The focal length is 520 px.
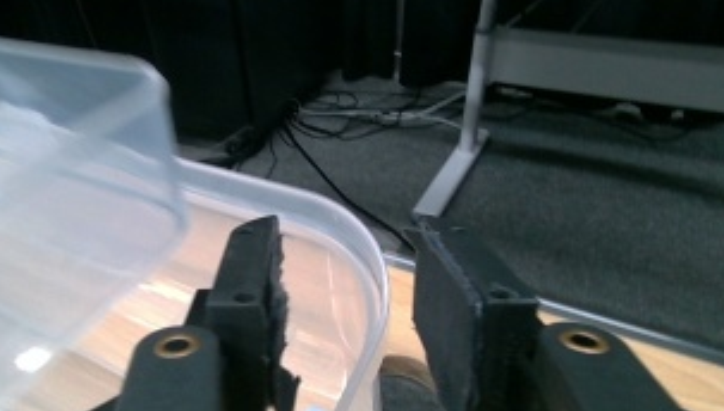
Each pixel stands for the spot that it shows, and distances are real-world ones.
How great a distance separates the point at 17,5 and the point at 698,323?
66.64 inches

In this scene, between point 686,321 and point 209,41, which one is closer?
point 686,321

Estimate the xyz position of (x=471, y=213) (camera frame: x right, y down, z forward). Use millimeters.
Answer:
(289, 24, 1434)

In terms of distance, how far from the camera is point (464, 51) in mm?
1906

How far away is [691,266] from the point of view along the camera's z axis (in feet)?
4.233

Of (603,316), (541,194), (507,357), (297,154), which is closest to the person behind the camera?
(507,357)

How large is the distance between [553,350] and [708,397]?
0.802 ft

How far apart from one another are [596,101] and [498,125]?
0.344m

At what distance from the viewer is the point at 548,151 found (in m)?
1.684

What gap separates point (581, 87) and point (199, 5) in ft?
3.439

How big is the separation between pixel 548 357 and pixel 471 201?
4.710 ft

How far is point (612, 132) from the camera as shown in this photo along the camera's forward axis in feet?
5.787

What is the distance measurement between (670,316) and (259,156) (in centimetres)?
117.7

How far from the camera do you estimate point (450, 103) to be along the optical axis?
191.7cm

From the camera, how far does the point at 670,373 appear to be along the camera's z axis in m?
0.269

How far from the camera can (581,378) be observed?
64 mm

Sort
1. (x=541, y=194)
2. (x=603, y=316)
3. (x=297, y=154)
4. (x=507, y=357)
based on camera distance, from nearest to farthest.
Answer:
(x=507, y=357) < (x=603, y=316) < (x=541, y=194) < (x=297, y=154)

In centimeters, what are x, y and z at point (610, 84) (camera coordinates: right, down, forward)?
(65.1, -31.8, 146.2)

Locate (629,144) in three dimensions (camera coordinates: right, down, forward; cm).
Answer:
(82.1, -18.7, 171.1)

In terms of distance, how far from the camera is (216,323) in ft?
0.233

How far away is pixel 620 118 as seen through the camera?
1.836 meters

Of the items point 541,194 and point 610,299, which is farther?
point 541,194
